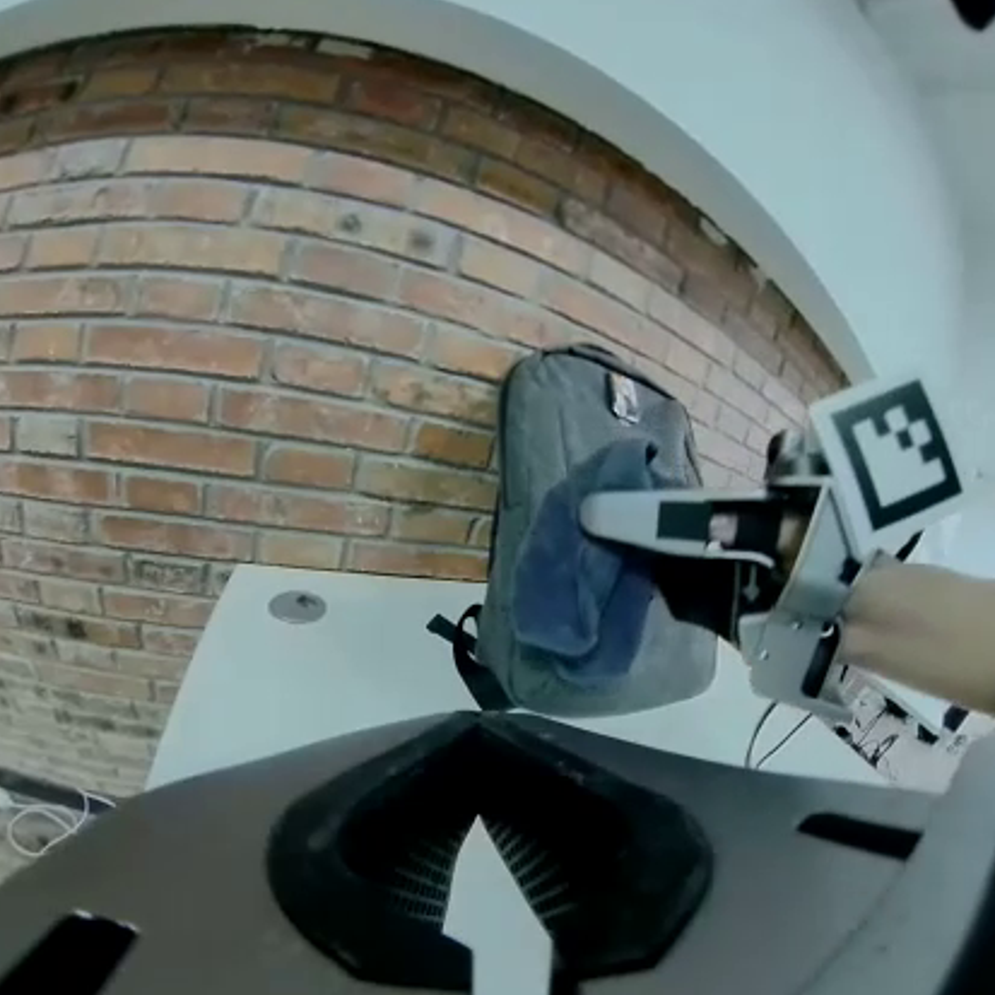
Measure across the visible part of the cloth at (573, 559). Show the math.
True size ≈ 7.5 cm
Edges: (522, 554), (647, 567)
Size in pixels = √((647 - 522)² + (567 - 554)²) = 126 px
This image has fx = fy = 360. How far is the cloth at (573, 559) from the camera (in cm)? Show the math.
Distance = focal length × true size / size in pixels = 360 × 7.5 / 126 = 21.4 cm
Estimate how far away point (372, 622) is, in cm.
40.9
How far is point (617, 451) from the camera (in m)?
0.202
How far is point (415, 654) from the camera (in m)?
0.379
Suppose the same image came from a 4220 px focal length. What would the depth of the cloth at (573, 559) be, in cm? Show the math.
Distance = focal length × true size / size in pixels = 4220 × 7.5 / 126 = 251.2 cm
